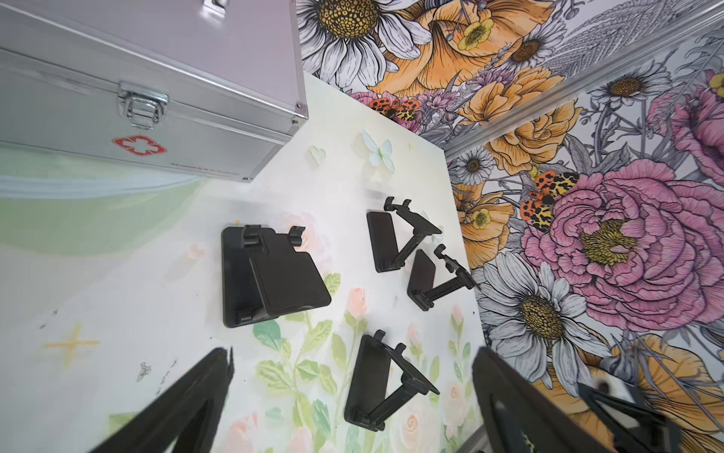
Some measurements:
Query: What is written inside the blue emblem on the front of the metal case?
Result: The emblem is red, not blue.
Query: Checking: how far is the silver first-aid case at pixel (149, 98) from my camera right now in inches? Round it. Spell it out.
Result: eight inches
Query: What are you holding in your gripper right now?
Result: Nothing.
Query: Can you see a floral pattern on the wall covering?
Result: Yes, it is covered with large, colourful flowers.
